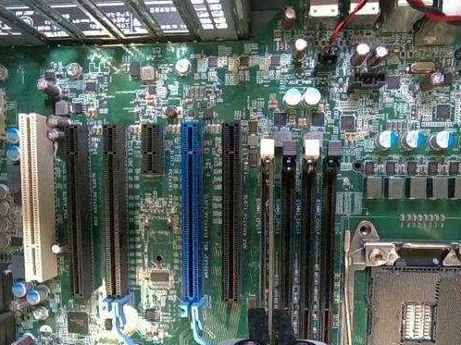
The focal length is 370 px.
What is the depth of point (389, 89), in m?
0.178
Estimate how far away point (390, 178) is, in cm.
17.8
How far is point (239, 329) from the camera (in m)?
0.194
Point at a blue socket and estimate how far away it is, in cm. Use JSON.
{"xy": [191, 214], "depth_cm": 18.3}
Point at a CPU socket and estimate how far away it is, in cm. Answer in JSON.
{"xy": [420, 314], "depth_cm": 18.4}
